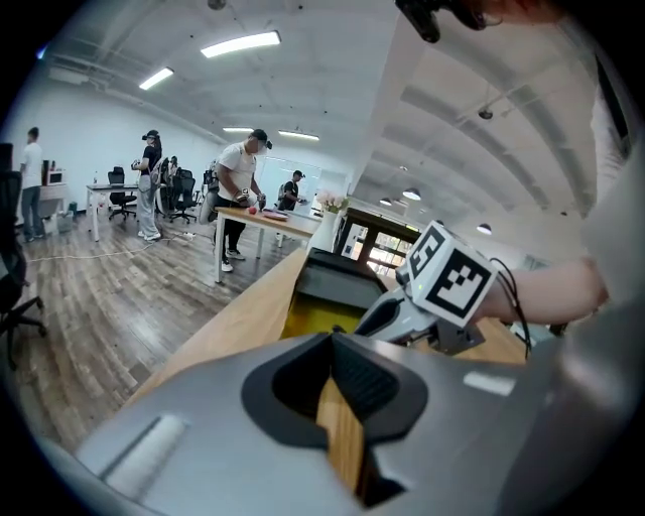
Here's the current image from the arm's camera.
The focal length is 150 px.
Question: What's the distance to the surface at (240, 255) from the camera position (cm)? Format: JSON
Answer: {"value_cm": 212}

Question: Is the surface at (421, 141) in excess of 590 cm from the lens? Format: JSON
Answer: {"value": false}

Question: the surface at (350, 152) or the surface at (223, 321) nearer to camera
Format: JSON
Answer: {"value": "surface at (223, 321)"}

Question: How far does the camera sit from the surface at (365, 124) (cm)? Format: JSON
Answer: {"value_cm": 330}

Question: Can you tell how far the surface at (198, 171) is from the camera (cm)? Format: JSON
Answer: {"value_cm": 391}

